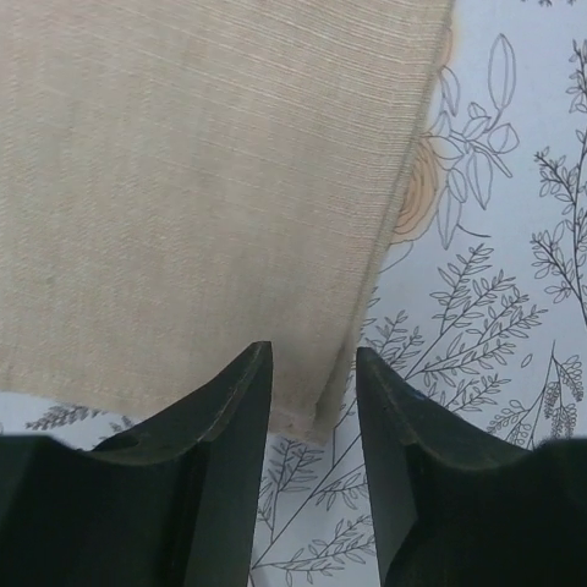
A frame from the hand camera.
Are the gripper and the cloth at (173, 177) aligned to within 0.045 metres? Return JSON.
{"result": false}
Is the cloth at (173, 177) beyond where the jaws end up after a 0.05 metres advance along their pointing direction? Return JSON.
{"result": false}
